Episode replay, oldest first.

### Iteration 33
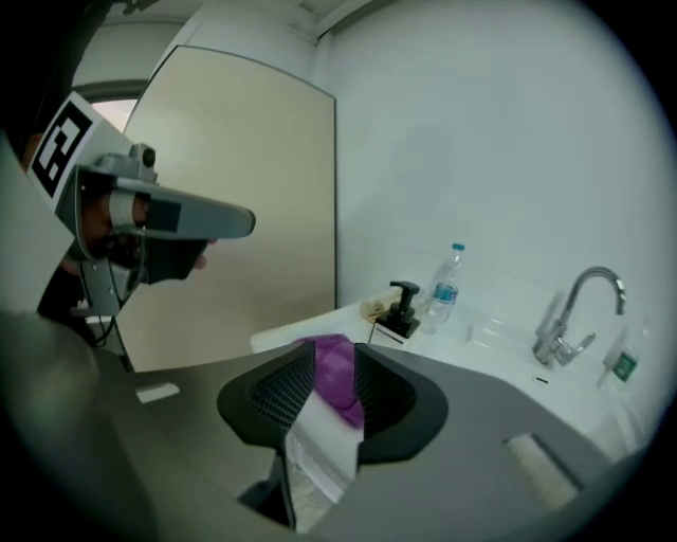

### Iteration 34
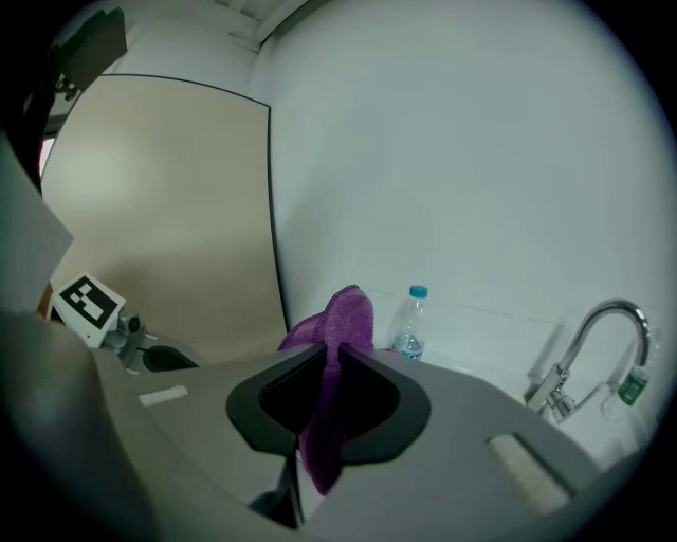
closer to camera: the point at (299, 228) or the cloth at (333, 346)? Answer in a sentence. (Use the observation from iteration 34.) Comparing how far the point at (299, 228) and the cloth at (333, 346) are from the camera, the nearer is the cloth at (333, 346).

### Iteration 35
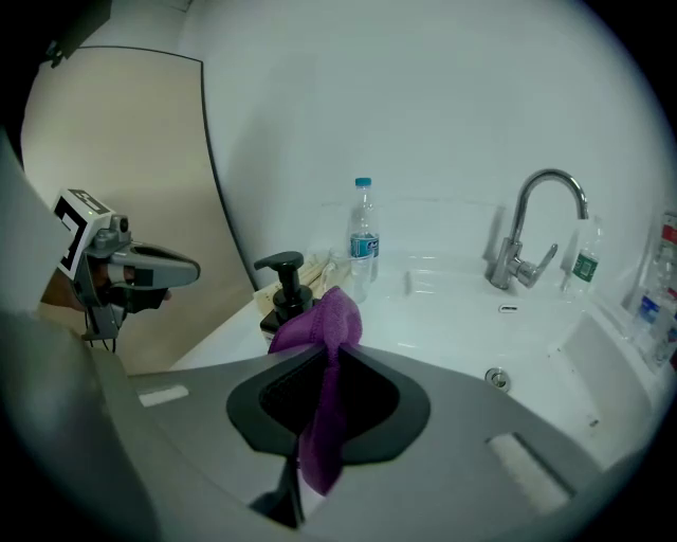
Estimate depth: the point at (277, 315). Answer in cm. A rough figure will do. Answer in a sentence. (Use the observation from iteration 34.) The point at (277, 315) has a depth from the camera of 61 cm.
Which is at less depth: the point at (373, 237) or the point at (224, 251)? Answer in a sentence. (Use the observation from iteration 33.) Between the point at (373, 237) and the point at (224, 251), the one more in the foreground is the point at (224, 251).
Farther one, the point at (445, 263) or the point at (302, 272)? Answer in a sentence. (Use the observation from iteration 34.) Of the two, the point at (445, 263) and the point at (302, 272), the farther is the point at (302, 272).
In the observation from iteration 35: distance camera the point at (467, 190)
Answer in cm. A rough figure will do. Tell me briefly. The depth of the point at (467, 190) is 28 cm.
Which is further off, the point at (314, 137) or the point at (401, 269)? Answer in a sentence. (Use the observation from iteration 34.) From the camera's viewpoint, the farther of the point at (314, 137) and the point at (401, 269) is the point at (314, 137).
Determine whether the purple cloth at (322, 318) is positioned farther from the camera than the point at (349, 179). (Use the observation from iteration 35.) No.
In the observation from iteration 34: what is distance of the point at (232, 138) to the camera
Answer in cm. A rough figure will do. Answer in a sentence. Along the camera's viewing axis, the point at (232, 138) is 48 cm out.
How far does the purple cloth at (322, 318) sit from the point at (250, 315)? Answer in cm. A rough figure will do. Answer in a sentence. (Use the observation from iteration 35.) The distance separating the point at (250, 315) and the purple cloth at (322, 318) is roughly 20 cm.
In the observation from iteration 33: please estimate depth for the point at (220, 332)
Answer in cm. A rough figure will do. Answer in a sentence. From where the picture was taken, the point at (220, 332) is about 49 cm away.
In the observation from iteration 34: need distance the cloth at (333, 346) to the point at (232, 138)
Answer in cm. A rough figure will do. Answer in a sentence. The vector from the cloth at (333, 346) to the point at (232, 138) has a length of 83 cm.
